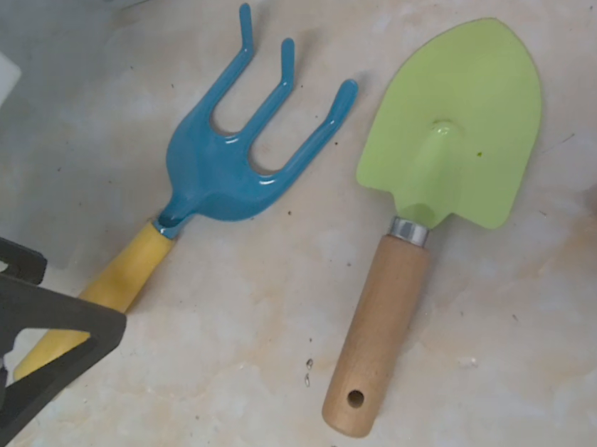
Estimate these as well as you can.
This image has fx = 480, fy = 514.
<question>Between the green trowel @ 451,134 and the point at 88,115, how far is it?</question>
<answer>It comes to 20.7 centimeters.</answer>
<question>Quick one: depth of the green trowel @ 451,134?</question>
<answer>Somewhere near 20.6 centimeters.</answer>
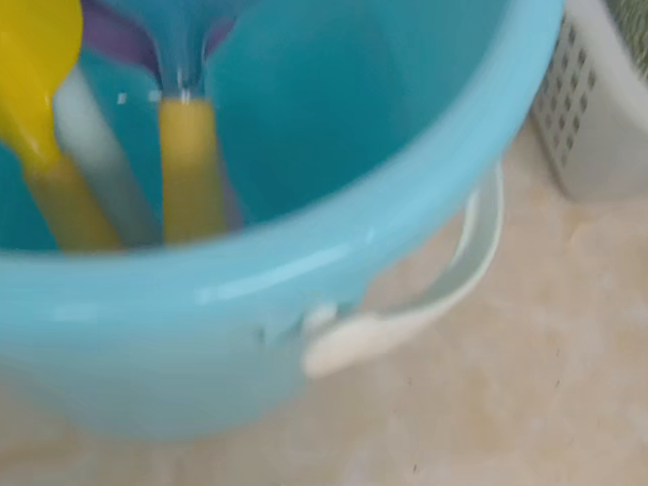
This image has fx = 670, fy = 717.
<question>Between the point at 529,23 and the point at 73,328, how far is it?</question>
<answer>It comes to 11.4 centimeters.</answer>
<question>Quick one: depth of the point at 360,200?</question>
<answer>Somewhere near 12.8 centimeters.</answer>
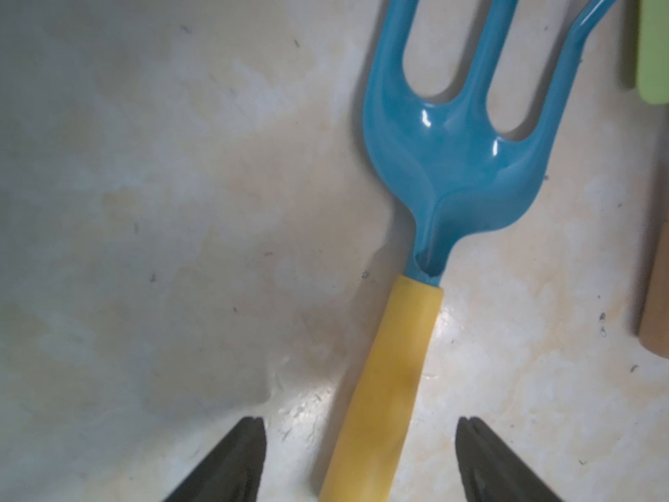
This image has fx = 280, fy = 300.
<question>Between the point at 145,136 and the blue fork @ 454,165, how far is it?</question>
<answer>It comes to 9.5 centimeters.</answer>
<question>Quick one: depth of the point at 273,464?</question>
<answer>Somewhere near 10.6 centimeters.</answer>
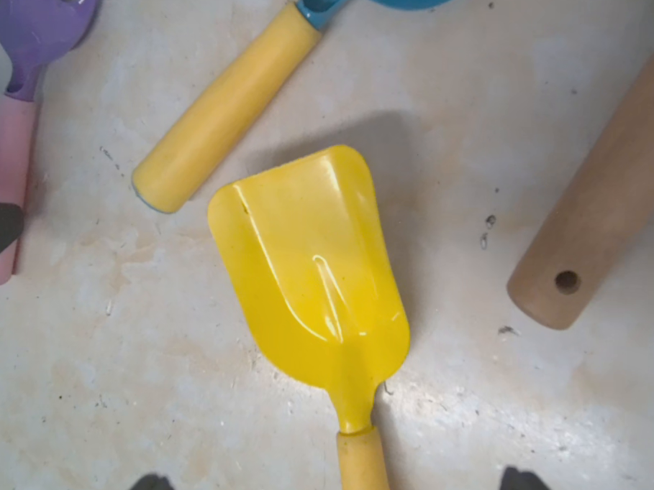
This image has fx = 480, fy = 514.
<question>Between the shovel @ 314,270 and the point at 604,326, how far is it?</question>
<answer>It comes to 10.1 centimeters.</answer>
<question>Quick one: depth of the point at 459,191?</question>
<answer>Somewhere near 17.2 centimeters.</answer>
